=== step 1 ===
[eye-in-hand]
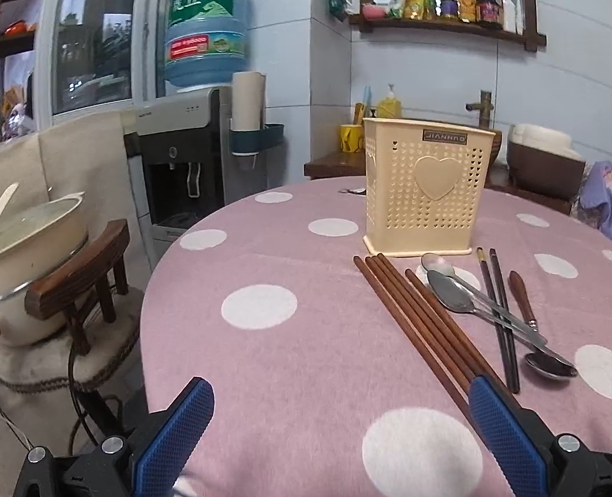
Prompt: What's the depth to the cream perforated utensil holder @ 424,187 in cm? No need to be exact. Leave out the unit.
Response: 32

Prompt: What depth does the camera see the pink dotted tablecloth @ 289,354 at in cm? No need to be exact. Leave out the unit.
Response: 22

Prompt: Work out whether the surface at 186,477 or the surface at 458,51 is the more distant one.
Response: surface at 458,51

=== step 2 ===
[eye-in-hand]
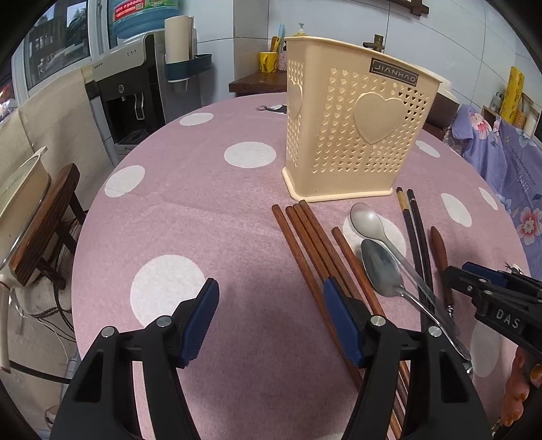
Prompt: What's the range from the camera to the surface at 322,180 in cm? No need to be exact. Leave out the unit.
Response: 19

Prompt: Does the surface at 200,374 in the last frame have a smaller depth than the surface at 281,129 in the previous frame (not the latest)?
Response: Yes

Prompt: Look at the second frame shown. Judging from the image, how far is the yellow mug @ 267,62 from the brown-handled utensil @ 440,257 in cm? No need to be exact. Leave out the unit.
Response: 98

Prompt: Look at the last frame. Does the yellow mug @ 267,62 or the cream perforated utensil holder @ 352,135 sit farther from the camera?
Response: yellow mug

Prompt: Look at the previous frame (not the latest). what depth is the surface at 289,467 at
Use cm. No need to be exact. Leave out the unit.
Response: 14

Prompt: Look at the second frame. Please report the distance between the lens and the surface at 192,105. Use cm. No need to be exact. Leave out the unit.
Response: 70

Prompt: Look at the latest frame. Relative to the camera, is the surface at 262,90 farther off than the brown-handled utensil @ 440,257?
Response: Yes

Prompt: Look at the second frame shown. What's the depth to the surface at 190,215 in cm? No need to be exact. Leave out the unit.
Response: 19

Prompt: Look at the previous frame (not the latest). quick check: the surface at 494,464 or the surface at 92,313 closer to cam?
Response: surface at 494,464

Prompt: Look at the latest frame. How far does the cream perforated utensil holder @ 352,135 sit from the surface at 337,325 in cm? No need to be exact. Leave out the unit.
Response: 15

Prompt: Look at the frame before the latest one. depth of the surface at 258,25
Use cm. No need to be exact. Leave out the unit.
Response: 87

